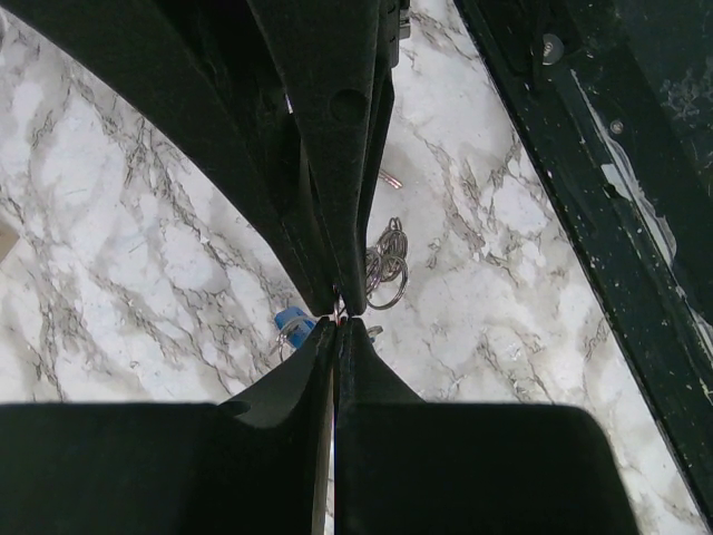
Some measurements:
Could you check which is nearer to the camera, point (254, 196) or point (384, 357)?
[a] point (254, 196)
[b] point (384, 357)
a
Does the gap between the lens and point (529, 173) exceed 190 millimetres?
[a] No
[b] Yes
b
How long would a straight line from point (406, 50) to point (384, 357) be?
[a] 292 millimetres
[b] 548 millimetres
a
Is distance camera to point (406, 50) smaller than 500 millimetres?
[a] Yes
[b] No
a
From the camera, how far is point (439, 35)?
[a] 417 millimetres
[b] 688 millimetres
a
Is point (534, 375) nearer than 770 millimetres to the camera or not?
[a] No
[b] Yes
b
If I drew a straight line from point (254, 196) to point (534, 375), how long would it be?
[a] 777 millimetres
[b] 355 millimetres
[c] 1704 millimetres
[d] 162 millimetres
b
